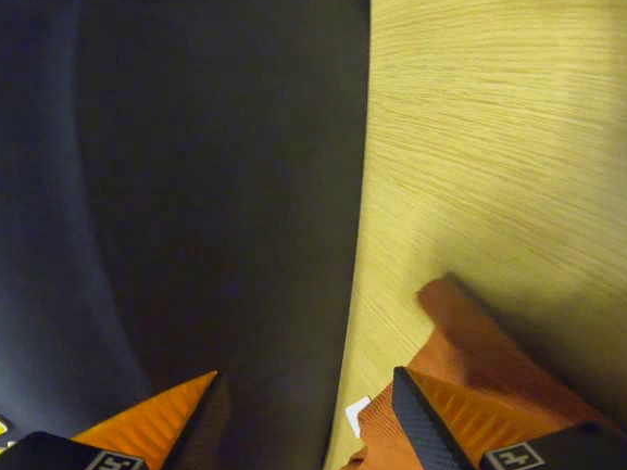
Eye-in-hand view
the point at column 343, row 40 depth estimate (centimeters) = 23
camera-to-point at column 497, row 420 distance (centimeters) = 9
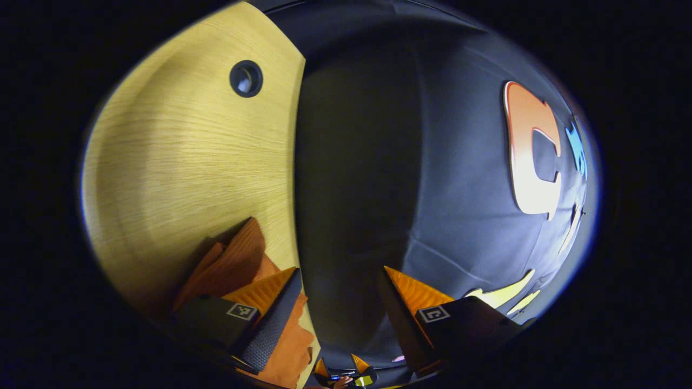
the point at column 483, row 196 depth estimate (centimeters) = 12
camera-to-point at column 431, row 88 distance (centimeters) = 10
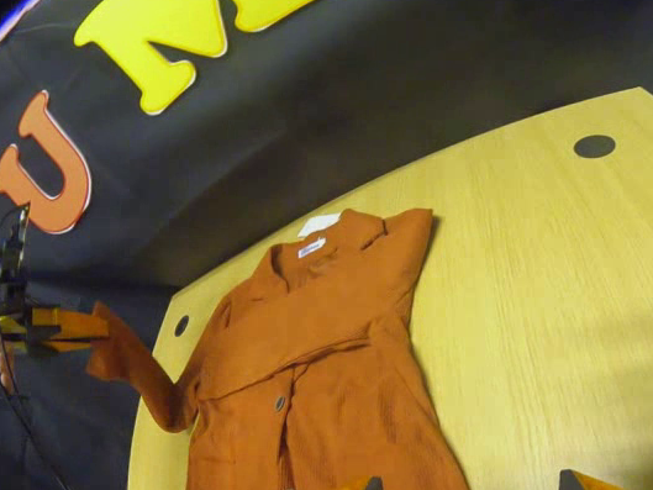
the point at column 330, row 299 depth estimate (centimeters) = 50
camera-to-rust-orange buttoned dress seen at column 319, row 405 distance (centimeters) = 39
